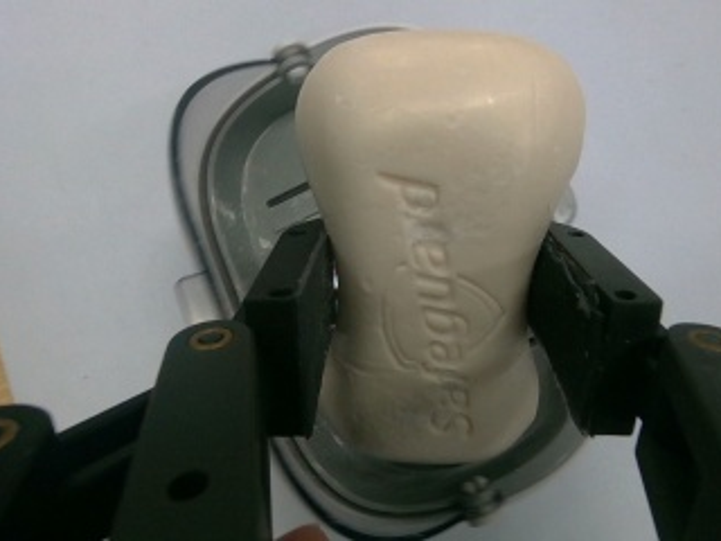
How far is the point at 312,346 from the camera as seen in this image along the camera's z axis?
0.283ft

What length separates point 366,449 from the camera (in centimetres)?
10.5

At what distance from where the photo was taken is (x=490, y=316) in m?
0.094

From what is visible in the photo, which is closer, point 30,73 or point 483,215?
point 483,215

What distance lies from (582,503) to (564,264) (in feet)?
0.345

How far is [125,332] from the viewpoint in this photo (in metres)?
0.168

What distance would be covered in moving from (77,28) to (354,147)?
156 millimetres

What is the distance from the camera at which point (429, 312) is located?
0.094 meters

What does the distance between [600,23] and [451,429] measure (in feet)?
0.529

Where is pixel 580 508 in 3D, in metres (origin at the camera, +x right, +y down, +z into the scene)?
(0.071, 0.077, 0.151)

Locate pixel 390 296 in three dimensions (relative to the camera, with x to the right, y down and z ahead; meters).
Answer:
(0.006, 0.005, 0.095)

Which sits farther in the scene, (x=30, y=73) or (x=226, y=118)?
(x=30, y=73)

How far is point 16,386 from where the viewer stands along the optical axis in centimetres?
16.7

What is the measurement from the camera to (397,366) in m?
0.099

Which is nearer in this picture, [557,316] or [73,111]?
[557,316]

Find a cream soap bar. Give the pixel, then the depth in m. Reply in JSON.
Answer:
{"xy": [442, 226], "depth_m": 0.088}

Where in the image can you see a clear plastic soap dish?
[221,192]

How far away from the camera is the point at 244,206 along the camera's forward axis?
13.5cm

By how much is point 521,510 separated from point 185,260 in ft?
0.452
